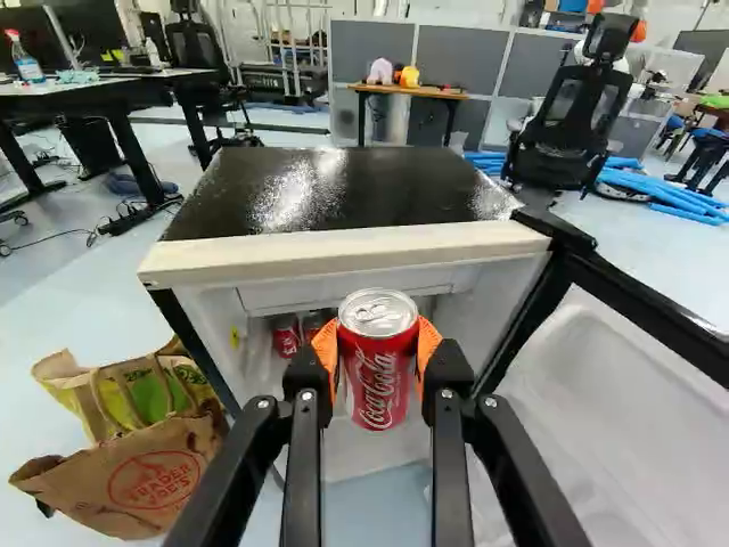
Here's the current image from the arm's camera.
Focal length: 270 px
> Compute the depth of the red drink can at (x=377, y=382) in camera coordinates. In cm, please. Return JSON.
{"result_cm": 18.8}
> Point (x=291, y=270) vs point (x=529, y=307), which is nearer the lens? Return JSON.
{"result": "point (x=291, y=270)"}
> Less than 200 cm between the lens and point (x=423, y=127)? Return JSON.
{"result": false}
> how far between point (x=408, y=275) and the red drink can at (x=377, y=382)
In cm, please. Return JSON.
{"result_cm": 20.5}
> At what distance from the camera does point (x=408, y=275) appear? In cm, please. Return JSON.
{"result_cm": 37.2}
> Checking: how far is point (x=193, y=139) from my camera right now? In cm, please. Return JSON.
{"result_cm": 202.1}
